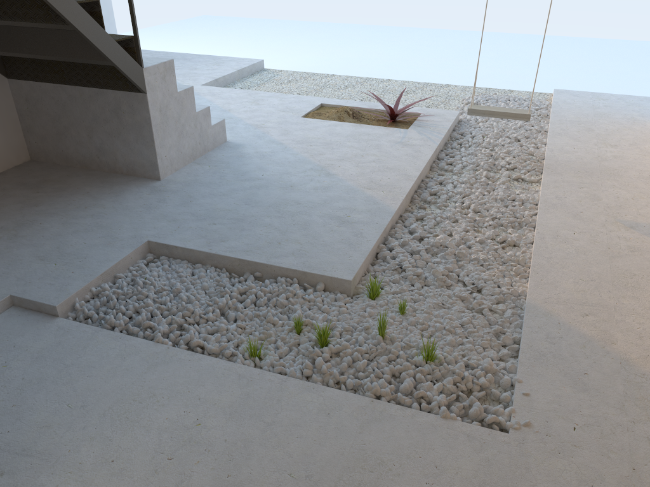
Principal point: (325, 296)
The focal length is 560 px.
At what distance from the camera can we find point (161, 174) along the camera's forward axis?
3.86 m

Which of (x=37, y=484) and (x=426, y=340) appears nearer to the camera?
(x=37, y=484)

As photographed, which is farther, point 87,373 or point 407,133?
point 407,133

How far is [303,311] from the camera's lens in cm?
270

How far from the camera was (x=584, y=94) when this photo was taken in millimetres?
6280

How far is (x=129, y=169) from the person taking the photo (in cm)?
391

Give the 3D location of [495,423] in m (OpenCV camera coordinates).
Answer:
(0.64, 0.48, 2.10)

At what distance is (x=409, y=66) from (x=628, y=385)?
9.96 m

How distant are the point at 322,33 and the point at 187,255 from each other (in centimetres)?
1315

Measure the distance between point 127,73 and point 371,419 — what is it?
258cm

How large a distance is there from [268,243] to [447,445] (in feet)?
5.18

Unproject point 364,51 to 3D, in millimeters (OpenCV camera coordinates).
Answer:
(855, -5365, 12273)

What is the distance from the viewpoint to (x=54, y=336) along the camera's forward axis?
2.48 metres

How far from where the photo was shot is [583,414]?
2.10 metres

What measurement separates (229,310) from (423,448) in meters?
1.18

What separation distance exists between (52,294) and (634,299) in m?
2.81

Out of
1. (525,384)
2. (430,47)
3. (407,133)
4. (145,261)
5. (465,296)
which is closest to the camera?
(525,384)

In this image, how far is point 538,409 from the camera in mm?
2118

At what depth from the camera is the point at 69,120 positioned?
3875 mm

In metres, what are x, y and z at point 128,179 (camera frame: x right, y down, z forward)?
(-1.36, -0.81, 3.87)

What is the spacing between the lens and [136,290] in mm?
2772

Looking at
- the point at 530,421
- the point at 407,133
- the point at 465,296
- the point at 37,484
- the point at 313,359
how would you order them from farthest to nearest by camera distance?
the point at 407,133, the point at 465,296, the point at 313,359, the point at 530,421, the point at 37,484

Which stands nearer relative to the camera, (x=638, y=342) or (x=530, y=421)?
(x=530, y=421)
